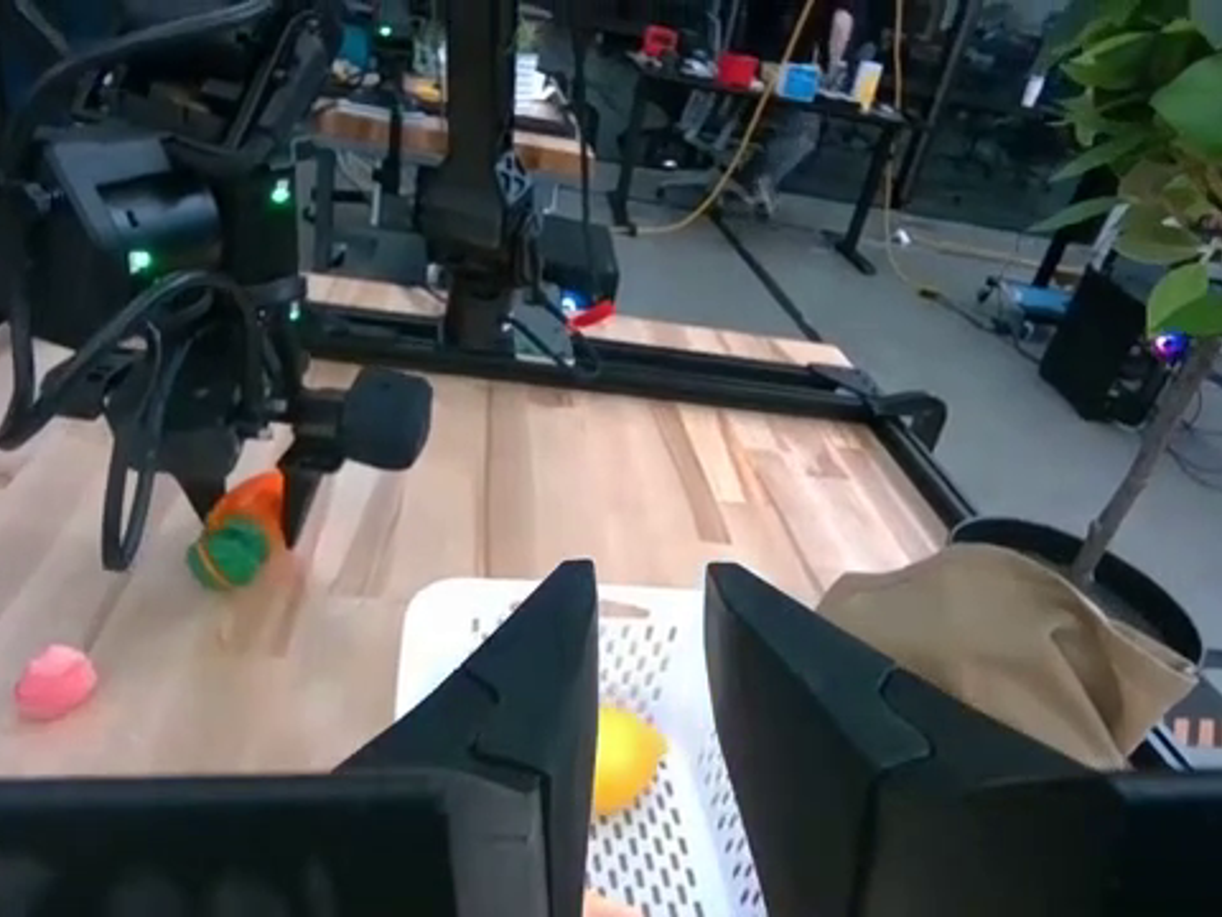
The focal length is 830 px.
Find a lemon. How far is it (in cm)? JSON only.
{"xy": [627, 739], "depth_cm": 35.0}
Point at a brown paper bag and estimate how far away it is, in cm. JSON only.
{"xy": [978, 620], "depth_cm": 36.4}
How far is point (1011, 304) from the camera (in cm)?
420.9
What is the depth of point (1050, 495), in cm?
270.6
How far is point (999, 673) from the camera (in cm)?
35.4
